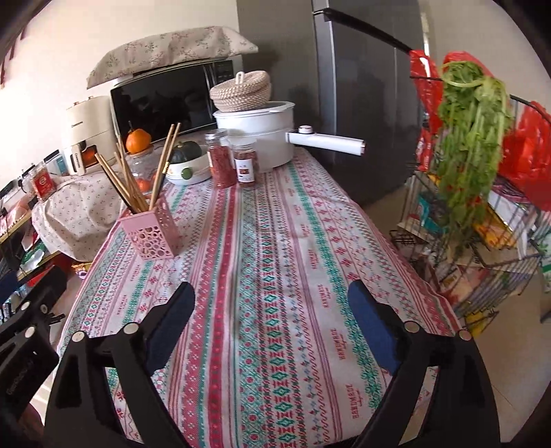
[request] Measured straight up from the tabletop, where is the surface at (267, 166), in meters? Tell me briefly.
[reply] Relative to the tabletop, the height of the surface at (267, 166) is 0.03 metres.
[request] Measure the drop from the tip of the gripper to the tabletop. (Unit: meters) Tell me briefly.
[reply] The fingertips are 0.13 metres off the tabletop.
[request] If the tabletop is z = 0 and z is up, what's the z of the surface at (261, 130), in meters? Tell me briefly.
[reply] Measured up from the tabletop, the surface at (261, 130) is at 0.14 metres.
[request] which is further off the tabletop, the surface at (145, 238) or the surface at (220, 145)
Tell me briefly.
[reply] The one that's higher is the surface at (220, 145).
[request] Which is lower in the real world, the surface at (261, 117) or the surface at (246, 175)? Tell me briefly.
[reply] Of the surface at (261, 117) and the surface at (246, 175), the surface at (246, 175) is lower.
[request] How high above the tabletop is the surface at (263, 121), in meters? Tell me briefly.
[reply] The surface at (263, 121) is 0.16 metres above the tabletop.
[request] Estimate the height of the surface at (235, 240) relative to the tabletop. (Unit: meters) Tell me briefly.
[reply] Relative to the tabletop, the height of the surface at (235, 240) is 0.00 metres.
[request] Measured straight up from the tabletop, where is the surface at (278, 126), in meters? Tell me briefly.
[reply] Relative to the tabletop, the height of the surface at (278, 126) is 0.14 metres.
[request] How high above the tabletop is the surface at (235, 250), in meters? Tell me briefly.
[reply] Relative to the tabletop, the height of the surface at (235, 250) is 0.00 metres.
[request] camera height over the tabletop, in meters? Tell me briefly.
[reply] The camera is 0.24 metres above the tabletop.
